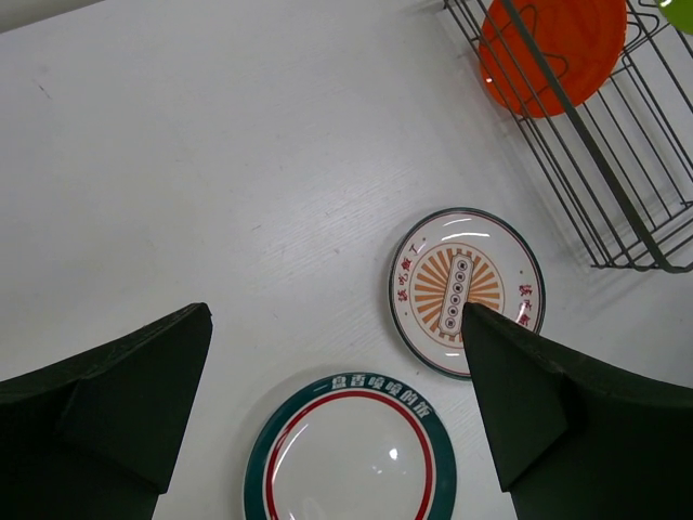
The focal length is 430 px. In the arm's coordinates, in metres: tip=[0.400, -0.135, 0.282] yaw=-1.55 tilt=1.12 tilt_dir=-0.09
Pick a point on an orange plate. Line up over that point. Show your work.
Orange plate: at (578, 33)
Where the gripper would land: (283, 342)
Gap right in the image ≈ 0.272 m
Gap up in the image ≈ 0.296 m
Image right, in the arm's axes = (cos(yaw), sin(yaw)) = (cos(-1.55), sin(-1.55)) = (0.021, -1.000)
Image up, in the arm's axes = (-sin(yaw), cos(yaw)) = (1.000, 0.021)
Move = gap right × image right + gap up × image up = 0.272 × (0.021, -1.000) + 0.296 × (1.000, 0.021) = (0.302, -0.266) m
Goal = tip + move = (0.400, -0.135) + (0.302, -0.266) = (0.702, -0.401) m
Distance to move = √(0.302² + (-0.266)²) = 0.402 m
Lined up before the move (within 0.02 m)? 0.402 ≥ 0.02, so no
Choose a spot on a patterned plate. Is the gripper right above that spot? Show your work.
Patterned plate: at (460, 257)
Where the gripper would land: (283, 342)
Gap right in the image ≈ 0.185 m
Gap up in the image ≈ 0.090 m
Image right, in the arm's axes = (cos(yaw), sin(yaw)) = (cos(-1.55), sin(-1.55)) = (0.021, -1.000)
Image up, in the arm's axes = (-sin(yaw), cos(yaw)) = (1.000, 0.021)
Move = gap right × image right + gap up × image up = 0.185 × (0.021, -1.000) + 0.090 × (1.000, 0.021) = (0.094, -0.183) m
Goal = tip + move = (0.400, -0.135) + (0.094, -0.183) = (0.494, -0.318) m
Distance to move = √(0.094² + (-0.183)²) = 0.206 m
Lined up (within 0.02 m)? 0.206 ≥ 0.02, so no
